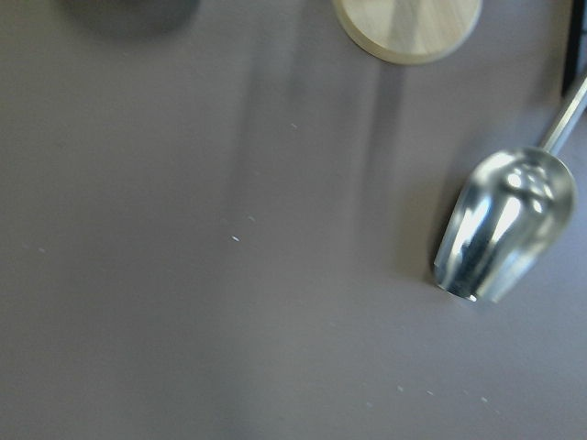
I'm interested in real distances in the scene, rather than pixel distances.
measured distance the spot at pixel (190, 381) to the spot at pixel (90, 337) = 9.1 cm.
the spot at pixel (57, 206) to the spot at pixel (370, 78) dist = 29.6 cm.
3D distance between the spot at pixel (439, 276) and the spot at pixel (377, 310) = 6.4 cm.
the spot at pixel (439, 276) camera distance = 37.6 cm.
the spot at pixel (38, 23) range from camera = 36.8 cm.
the spot at pixel (57, 206) distance from lens = 35.7 cm.
camera-to-spot at pixel (90, 337) distance = 35.1 cm.
the spot at pixel (190, 381) depth value = 35.4 cm.
